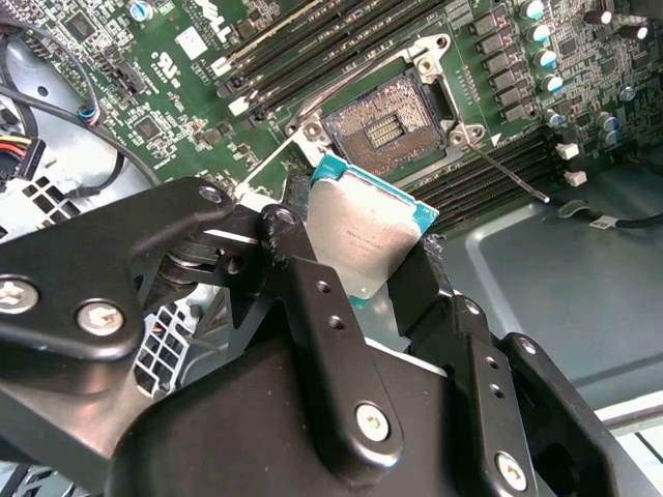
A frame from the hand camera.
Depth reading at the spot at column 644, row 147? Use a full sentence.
The camera sees the spot at column 644, row 147 at a depth of 10 inches.
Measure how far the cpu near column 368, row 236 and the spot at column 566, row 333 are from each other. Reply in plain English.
Straight-line distance, the cpu near column 368, row 236 to the spot at column 566, row 333: 5 inches.
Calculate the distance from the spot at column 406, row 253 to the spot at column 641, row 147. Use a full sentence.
As the crow flies, the spot at column 406, row 253 to the spot at column 641, row 147 is 8 inches.
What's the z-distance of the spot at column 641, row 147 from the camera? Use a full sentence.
The spot at column 641, row 147 lies at roughly 10 inches from the camera.
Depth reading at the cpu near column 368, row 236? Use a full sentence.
The photo places the cpu near column 368, row 236 at a depth of 6 inches.
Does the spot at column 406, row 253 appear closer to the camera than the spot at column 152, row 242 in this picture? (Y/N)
N.
